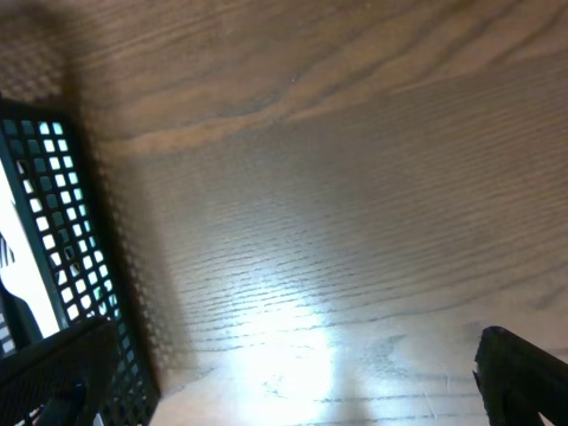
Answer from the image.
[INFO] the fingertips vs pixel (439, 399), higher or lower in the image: Higher
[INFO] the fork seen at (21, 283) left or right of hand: Left
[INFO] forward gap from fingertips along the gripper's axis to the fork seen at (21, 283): 19.0 cm
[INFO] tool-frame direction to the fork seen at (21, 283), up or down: Down
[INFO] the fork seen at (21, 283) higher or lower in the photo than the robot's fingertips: Higher
